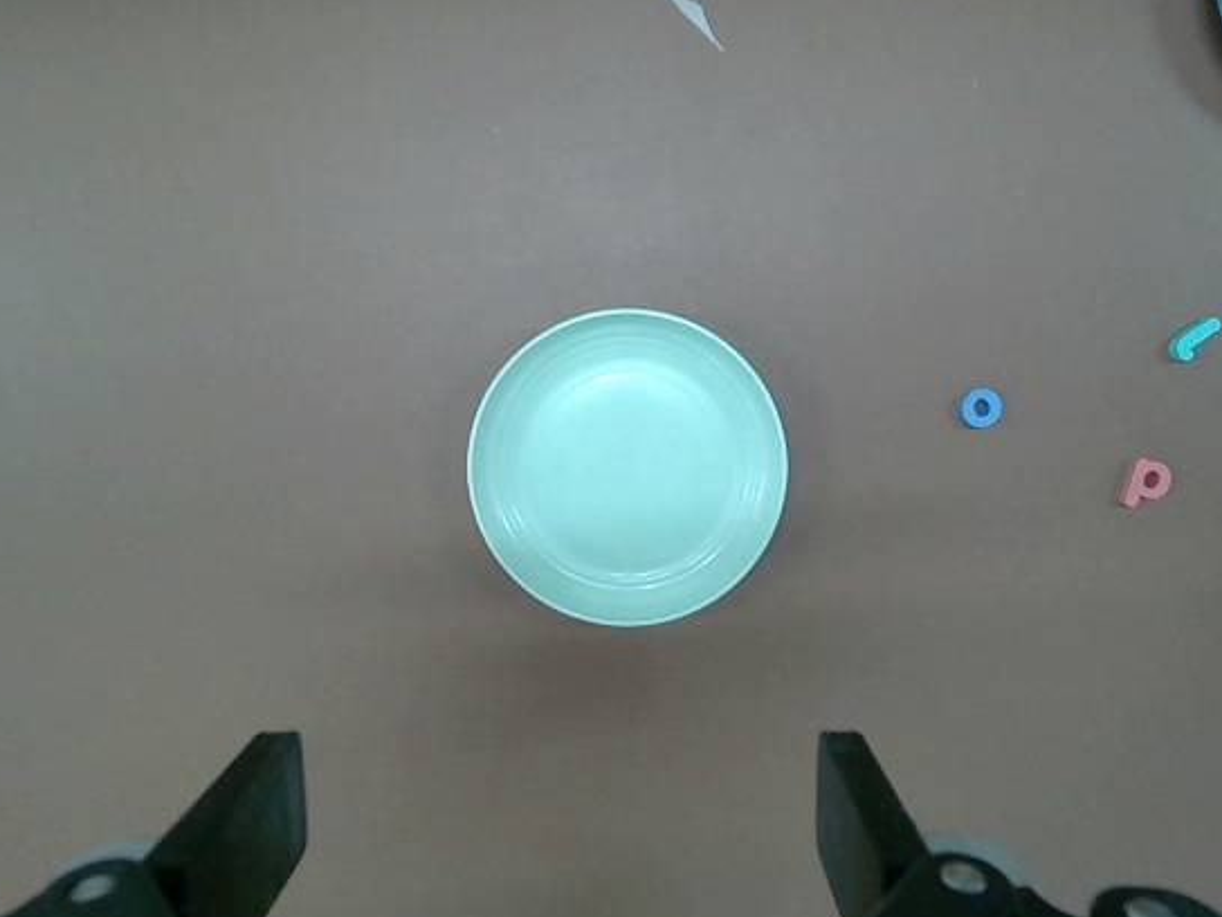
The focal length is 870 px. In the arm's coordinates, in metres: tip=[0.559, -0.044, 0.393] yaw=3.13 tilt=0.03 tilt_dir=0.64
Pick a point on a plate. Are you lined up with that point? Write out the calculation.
Plate: at (627, 439)
Where the gripper would land: (619, 451)
Offset right in the picture ≈ 0.006 m
Offset up in the picture ≈ 0.007 m
Picture right, in the arm's axes = (cos(yaw), sin(yaw)) = (cos(3.13), sin(3.13)) = (-1.000, 0.012)
Picture up, in the arm's axes = (-sin(yaw), cos(yaw)) = (-0.012, -1.000)
Move = offset right · picture right + offset up · picture up = 0.006 · (-1.000, 0.012) + 0.007 · (-0.012, -1.000) = (-0.006, -0.007) m
New position = tip + move = (0.559, -0.044) + (-0.006, -0.007) = (0.553, -0.051) m
Distance to move = √((-0.006)² + (-0.007)²) = 0.009 m
Lined up (within 0.02 m)? 0.009 < 0.02, so yes
